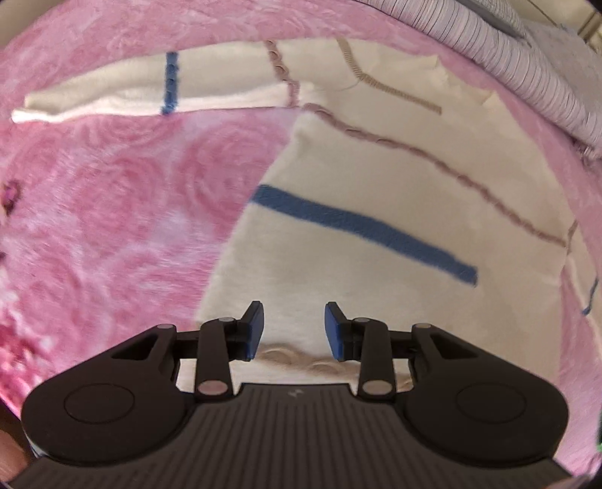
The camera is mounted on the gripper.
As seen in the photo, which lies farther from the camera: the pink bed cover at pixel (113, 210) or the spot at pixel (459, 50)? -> spot at pixel (459, 50)
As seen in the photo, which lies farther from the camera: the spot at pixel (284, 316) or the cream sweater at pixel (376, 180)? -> cream sweater at pixel (376, 180)
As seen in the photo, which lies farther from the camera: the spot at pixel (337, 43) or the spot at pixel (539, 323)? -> spot at pixel (337, 43)
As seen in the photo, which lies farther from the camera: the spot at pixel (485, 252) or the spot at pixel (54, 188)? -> spot at pixel (485, 252)
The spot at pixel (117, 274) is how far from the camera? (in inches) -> 7.5
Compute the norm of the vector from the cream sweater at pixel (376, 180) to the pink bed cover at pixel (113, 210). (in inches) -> 9.2
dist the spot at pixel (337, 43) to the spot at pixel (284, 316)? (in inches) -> 14.8
